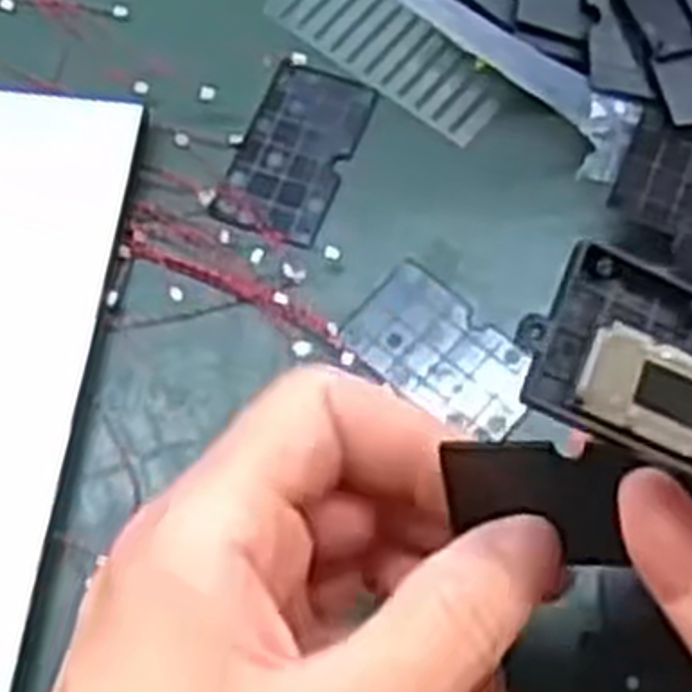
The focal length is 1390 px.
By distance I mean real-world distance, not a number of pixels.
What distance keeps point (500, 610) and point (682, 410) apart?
48 mm

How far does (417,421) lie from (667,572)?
0.175ft

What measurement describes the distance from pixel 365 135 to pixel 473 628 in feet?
0.54

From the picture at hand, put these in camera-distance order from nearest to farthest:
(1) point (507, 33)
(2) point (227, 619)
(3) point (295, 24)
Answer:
(2) point (227, 619), (1) point (507, 33), (3) point (295, 24)

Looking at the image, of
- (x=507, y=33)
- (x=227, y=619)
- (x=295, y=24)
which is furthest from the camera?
(x=295, y=24)

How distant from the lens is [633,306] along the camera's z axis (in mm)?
236

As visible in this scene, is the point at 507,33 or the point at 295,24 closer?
the point at 507,33

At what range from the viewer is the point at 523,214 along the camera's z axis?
0.35 m

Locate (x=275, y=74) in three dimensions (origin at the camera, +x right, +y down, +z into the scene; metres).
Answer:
(-0.019, -0.073, 0.373)

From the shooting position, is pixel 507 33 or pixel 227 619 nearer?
pixel 227 619

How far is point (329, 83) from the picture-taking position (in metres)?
0.37

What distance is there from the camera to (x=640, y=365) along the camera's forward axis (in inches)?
9.11

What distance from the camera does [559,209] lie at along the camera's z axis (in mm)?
351

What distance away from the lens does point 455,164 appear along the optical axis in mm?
361

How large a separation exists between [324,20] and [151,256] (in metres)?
0.08

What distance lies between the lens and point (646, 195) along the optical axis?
0.33 m

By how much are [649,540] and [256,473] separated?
7.1 centimetres

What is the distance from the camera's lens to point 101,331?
350 mm

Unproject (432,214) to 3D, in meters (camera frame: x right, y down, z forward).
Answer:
(0.022, -0.034, 0.357)

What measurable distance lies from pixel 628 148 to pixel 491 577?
0.13 meters

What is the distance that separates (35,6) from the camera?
15.24 inches

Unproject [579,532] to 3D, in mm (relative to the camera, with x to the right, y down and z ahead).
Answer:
(44, 35, 262)

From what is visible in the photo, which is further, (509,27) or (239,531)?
(509,27)
